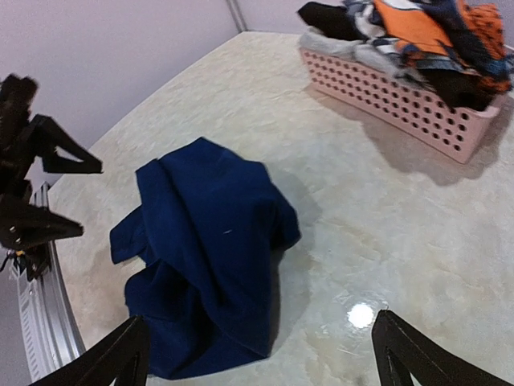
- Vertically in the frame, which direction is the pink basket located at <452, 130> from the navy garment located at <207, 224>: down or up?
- up
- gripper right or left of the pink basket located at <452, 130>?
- left
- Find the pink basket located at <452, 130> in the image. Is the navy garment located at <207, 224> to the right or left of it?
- left
